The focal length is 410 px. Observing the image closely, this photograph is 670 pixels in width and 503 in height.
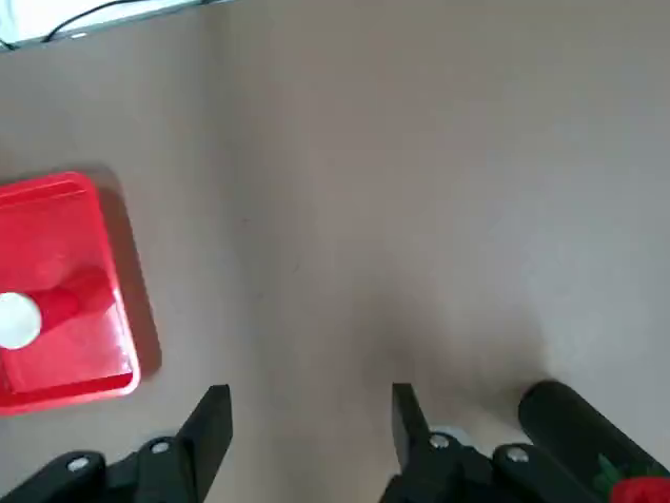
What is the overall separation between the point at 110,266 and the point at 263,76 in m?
0.341

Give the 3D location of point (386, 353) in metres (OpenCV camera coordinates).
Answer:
(0.074, 0.149, 0.592)

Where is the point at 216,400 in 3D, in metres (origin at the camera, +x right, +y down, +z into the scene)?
(-0.039, 0.048, 0.132)

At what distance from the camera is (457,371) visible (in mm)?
588

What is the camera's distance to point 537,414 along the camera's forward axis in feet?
1.726

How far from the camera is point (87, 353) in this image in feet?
2.023

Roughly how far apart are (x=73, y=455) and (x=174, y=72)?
0.583 m

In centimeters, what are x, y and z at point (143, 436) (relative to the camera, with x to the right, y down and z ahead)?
(-29.7, 28.7, 62.9)

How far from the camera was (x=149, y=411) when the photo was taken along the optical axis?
24.59 inches

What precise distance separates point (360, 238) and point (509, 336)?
25.4 cm

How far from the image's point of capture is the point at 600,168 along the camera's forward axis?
0.547 m

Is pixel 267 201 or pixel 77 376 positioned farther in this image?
pixel 77 376

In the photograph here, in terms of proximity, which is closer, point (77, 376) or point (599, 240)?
point (599, 240)

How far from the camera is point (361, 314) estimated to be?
1.932 feet

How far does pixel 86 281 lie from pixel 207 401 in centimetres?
57.5

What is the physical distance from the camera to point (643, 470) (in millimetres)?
357

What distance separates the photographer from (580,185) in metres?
0.551

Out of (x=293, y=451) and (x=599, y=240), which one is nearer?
(x=599, y=240)

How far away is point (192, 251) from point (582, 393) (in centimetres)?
59.9

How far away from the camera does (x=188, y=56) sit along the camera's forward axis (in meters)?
0.568

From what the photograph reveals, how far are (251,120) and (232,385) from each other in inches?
15.30
